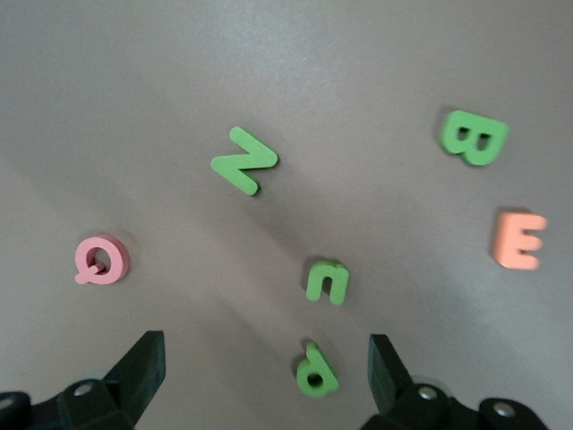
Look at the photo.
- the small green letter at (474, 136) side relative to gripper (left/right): right
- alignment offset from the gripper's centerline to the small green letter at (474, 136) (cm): 11 right, 10 up
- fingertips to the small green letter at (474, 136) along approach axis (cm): 3
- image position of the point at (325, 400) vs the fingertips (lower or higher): lower
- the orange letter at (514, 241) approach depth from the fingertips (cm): 4
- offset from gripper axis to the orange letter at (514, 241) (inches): 5 right, 2 up
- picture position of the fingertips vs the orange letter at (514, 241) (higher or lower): lower
